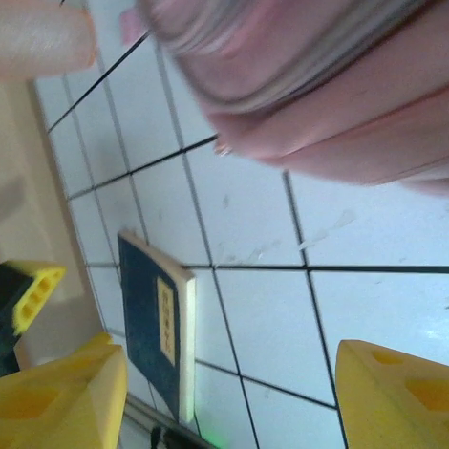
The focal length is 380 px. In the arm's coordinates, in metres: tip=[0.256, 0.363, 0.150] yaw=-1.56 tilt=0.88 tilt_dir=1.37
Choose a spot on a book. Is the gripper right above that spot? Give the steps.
Book: pixel (158, 287)
Going straight down, the gripper lands at: (446, 236)
Error right in the picture ≈ -0.244 m
Error up in the picture ≈ -0.110 m
Picture right, in the arm's axes = (cos(yaw), sin(yaw)) = (cos(-1.56), sin(-1.56)) = (0.011, -1.000)
Picture up, in the arm's axes = (-sin(yaw), cos(yaw)) = (1.000, 0.011)
Move = error right · picture right + error up · picture up = -0.244 · (0.011, -1.000) + (-0.110) · (1.000, 0.011) = (-0.113, 0.243) m
New position = tip + move = (0.256, 0.363) + (-0.113, 0.243) = (0.143, 0.606) m
Distance to move = √((-0.113)² + 0.243²) = 0.268 m
Lined up (within 0.02 m)? 0.268 ≥ 0.02, so no
